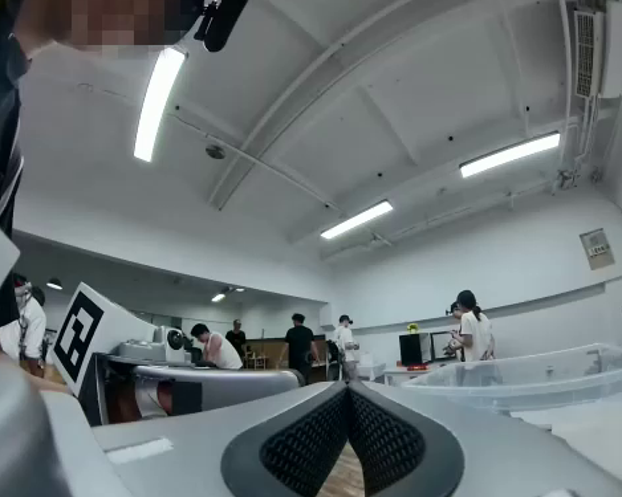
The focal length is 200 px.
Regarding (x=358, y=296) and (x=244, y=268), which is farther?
(x=358, y=296)

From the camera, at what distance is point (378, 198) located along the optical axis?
281.1 centimetres

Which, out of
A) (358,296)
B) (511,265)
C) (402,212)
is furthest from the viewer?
(358,296)

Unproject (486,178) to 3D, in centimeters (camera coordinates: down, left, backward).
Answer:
(-118.0, -255.8, -229.4)

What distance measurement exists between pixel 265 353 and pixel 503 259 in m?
6.63

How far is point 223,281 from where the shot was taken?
10.212ft

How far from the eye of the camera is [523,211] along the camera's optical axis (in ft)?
6.82

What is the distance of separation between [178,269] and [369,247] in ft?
11.06

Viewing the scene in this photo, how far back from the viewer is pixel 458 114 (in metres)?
1.75

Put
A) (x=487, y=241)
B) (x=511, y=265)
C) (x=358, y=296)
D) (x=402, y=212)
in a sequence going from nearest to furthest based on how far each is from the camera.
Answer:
(x=511, y=265), (x=487, y=241), (x=402, y=212), (x=358, y=296)

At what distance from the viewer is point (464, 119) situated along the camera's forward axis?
177.7cm

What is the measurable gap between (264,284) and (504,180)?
4.28m

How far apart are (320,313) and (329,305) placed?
326mm

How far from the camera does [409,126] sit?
2.06 metres

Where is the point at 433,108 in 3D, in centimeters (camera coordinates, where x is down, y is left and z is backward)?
(-163.3, -126.5, -178.4)

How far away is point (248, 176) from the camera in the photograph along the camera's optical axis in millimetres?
2833

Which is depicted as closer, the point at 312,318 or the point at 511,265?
the point at 511,265

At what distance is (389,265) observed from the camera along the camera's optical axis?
3755mm

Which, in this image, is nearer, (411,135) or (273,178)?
(411,135)

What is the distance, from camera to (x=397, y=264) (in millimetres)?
3635

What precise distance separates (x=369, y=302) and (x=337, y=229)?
1836 mm

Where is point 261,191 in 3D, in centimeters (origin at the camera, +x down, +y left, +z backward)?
(-92.0, 79.6, -325.7)

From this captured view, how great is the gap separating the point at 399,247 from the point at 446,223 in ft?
3.27
